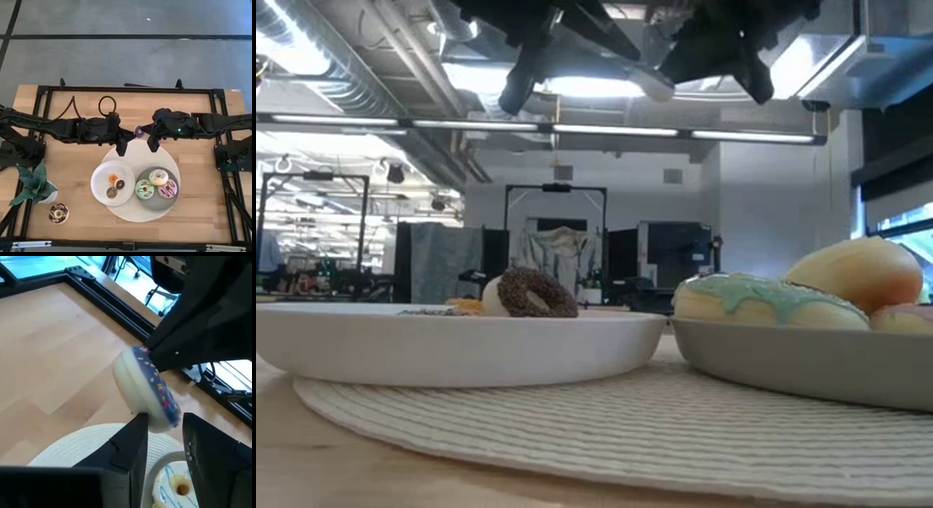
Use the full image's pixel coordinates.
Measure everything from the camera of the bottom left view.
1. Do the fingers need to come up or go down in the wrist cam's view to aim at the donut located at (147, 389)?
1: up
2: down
1: up
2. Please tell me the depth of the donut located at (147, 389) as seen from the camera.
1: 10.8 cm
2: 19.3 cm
1: 10.8 cm
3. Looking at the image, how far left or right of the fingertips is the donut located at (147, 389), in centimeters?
0.6 cm to the left
